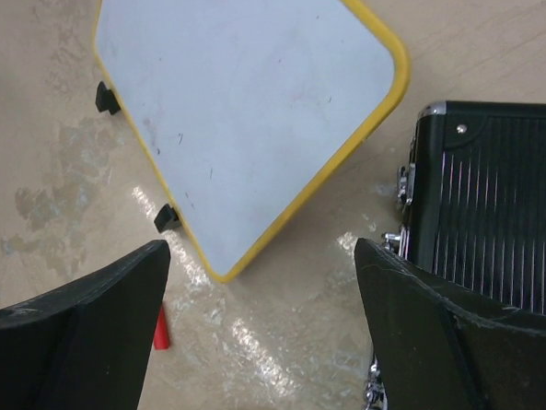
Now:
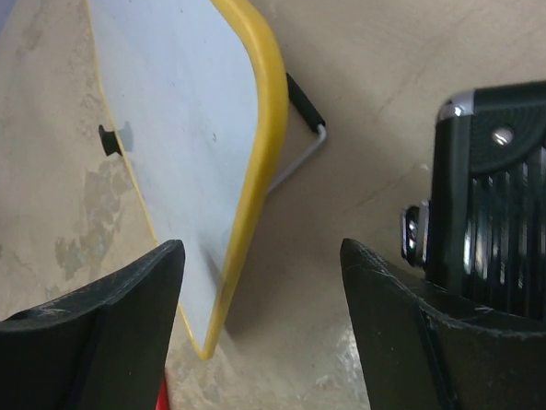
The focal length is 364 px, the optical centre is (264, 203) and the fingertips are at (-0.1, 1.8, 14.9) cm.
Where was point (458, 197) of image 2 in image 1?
[435, 161]
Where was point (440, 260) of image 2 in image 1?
[422, 201]
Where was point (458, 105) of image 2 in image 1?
[436, 108]
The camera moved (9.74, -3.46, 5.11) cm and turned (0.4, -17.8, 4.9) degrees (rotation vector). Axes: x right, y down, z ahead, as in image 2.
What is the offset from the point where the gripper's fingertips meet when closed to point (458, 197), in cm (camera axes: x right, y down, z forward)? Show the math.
In image 1: (435, 161)
Lens distortion: small
Corrected for the turn = (435, 161) rotated by (-0.4, 17.8, -4.9) degrees = (597, 131)
Disparity in x = 597 - 458 = 139 px
Pixels from centre = 597 - 264 = 333 px
Depth = (focal length * move right - pixels from centre * move ahead) / disparity = (364 * 9.74 - 333 * 5.11) / 139 = (3545.36 - 1701.63) / 139 = 1843.73 / 139 = 13.3 cm
Right of the camera = (x - centre x) * depth / focal length = (458 - 264) * 13.3 / 364 = 7.1 cm
Down from the camera = (y - centre y) * depth / focal length = (197 - 203) * 13.3 / 364 = -0.2 cm
Offset = (right, down, depth) - fingertips = (7.1, -0.2, 13.3) - (-0.1, 1.8, 14.9) = (7.2, -2.0, -1.6) cm
If I closed now, would that point be between the fingertips? no
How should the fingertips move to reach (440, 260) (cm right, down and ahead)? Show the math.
In image 1: (422, 201)
Lens distortion: small
Corrected for the turn = (422, 201) rotated by (-0.4, 17.8, -4.9) degrees = (582, 181)
Disparity in x = 582 - 440 = 142 px
Pixels from centre = 582 - 264 = 318 px
Depth = (focal length * move right - pixels from centre * move ahead) / disparity = (364 * 9.74 - 318 * 5.11) / 142 = (3545.36 - 1624.98) / 142 = 1920.38 / 142 = 13.5 cm
Right of the camera = (x - centre x) * depth / focal length = (440 - 264) * 13.5 / 364 = 6.5 cm
Down from the camera = (y - centre y) * depth / focal length = (260 - 203) * 13.5 / 364 = 2.1 cm
Offset = (right, down, depth) - fingertips = (6.5, 2.1, 13.5) - (-0.1, 1.8, 14.9) = (6.6, 0.3, -1.4) cm
If I closed now, would that point be between the fingertips? no
